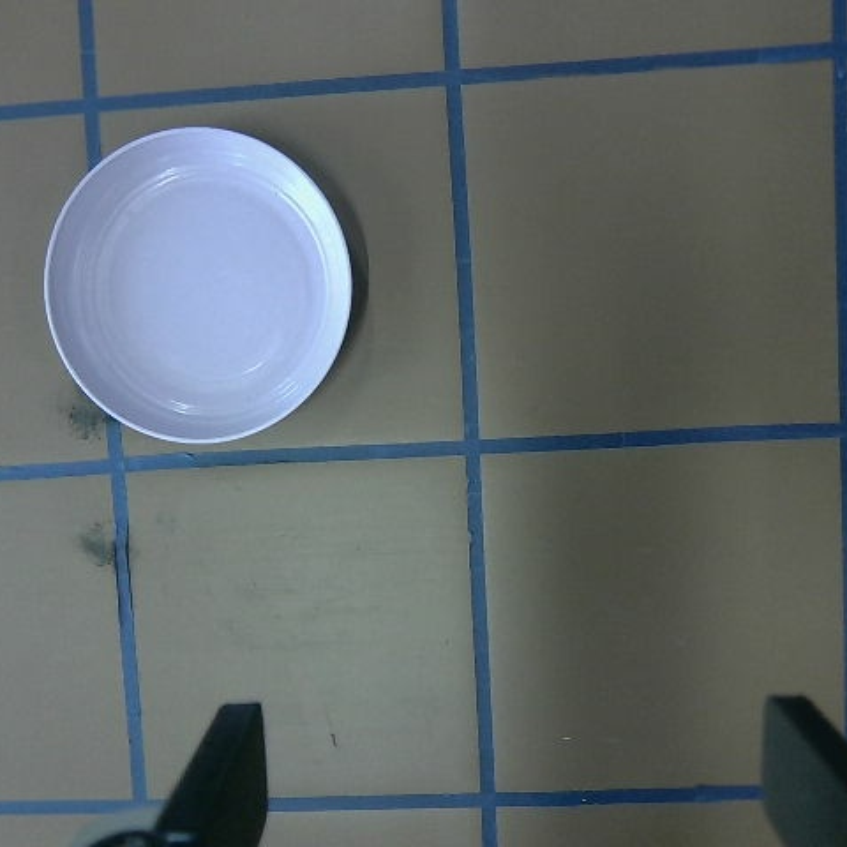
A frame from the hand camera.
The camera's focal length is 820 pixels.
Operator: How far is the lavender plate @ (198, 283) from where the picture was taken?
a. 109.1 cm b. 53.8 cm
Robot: b
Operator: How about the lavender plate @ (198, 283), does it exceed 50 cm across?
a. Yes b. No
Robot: b
